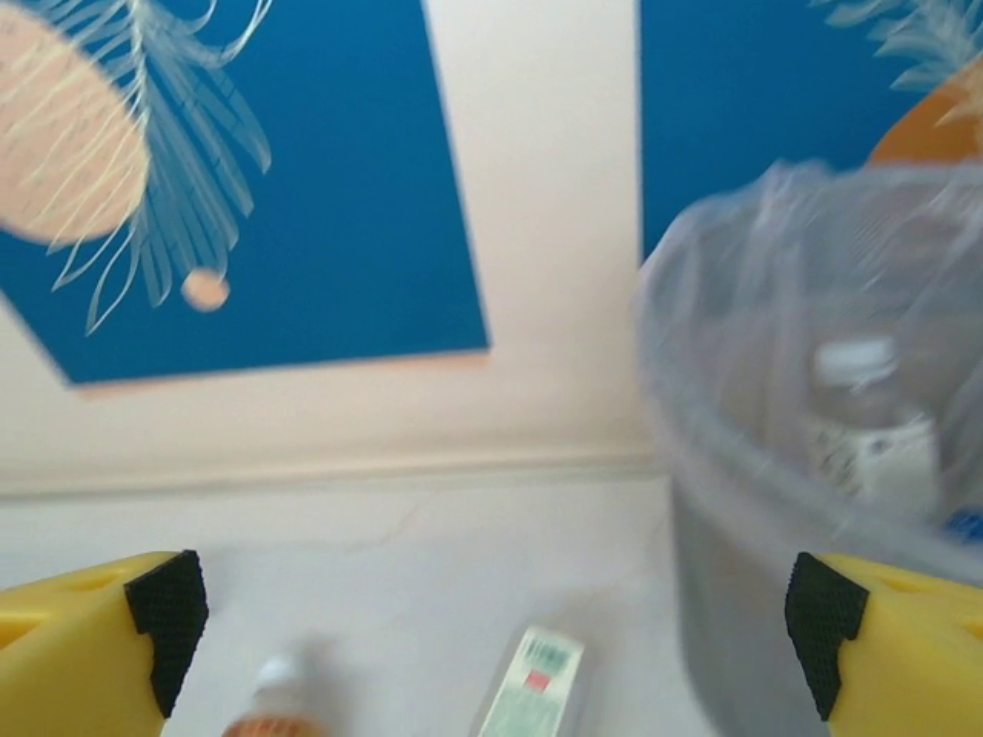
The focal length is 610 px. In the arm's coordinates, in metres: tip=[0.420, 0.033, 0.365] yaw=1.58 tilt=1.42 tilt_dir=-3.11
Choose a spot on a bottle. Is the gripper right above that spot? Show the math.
Bottle: pixel (876, 438)
Where the gripper would land: below the picture
Error right in the picture: about 0.190 m
Error up in the picture: about 0.192 m
Picture right, in the arm's axes = (cos(yaw), sin(yaw)) = (cos(1.58), sin(1.58)) = (-0.009, 1.000)
Picture up, in the arm's axes = (-sin(yaw), cos(yaw)) = (-1.000, -0.009)
Move = error right * picture right + error up * picture up = 0.190 * (-0.009, 1.000) + 0.192 * (-1.000, -0.009) = (-0.194, 0.188) m
Goal = tip + move = (0.420, 0.033) + (-0.194, 0.188) = (0.226, 0.221) m
Distance to move = sqrt((-0.194)^2 + 0.188^2) = 0.270 m
Lined up (within 0.02 m)? 0.270 >= 0.02, so no
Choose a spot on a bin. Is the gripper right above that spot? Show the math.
Bin: pixel (722, 461)
Where the gripper would land: below the picture
Error right in the picture: about 0.067 m
Error up in the picture: about 0.088 m
Picture right, in the arm's axes = (cos(yaw), sin(yaw)) = (cos(1.58), sin(1.58)) = (-0.009, 1.000)
Picture up, in the arm's axes = (-sin(yaw), cos(yaw)) = (-1.000, -0.009)
Move = error right * picture right + error up * picture up = 0.067 * (-0.009, 1.000) + 0.088 * (-1.000, -0.009) = (-0.089, 0.066) m
Goal = tip + move = (0.420, 0.033) + (-0.089, 0.066) = (0.331, 0.099) m
Distance to move = sqrt((-0.089)^2 + 0.066^2) = 0.111 m
Lined up (within 0.02 m)? 0.111 >= 0.02, so no
